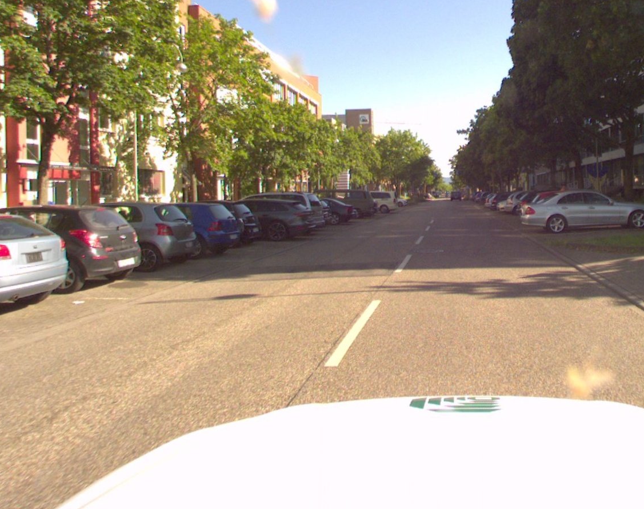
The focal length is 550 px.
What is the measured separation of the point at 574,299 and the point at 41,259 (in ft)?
24.9

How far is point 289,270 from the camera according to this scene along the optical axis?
1232cm

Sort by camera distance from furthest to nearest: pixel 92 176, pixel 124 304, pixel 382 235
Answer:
pixel 92 176, pixel 382 235, pixel 124 304

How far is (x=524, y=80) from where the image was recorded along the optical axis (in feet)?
81.0

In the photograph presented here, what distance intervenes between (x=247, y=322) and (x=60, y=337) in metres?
2.07

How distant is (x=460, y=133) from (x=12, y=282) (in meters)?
57.8

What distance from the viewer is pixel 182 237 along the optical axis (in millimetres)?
13626

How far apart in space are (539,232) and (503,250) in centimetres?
591

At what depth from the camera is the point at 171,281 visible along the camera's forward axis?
38.4 feet

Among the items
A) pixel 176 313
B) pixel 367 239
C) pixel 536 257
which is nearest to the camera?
pixel 176 313

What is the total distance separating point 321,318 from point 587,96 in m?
19.1

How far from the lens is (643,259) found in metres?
9.91

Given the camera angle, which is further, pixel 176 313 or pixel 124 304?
pixel 124 304

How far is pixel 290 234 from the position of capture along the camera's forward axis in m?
20.4

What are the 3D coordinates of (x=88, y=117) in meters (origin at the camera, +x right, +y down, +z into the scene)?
(-10.59, -6.55, 28.84)

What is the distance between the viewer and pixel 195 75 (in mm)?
27024

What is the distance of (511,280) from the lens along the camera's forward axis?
9311 millimetres

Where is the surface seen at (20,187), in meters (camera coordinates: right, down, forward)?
(-11.34, -2.76, 24.92)

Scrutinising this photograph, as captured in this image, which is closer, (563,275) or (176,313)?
(176,313)

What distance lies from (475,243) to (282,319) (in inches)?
407

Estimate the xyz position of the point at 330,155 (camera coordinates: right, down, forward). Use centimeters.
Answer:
(106, -856, 4912)

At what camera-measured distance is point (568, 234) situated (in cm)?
1738

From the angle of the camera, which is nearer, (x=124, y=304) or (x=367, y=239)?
(x=124, y=304)
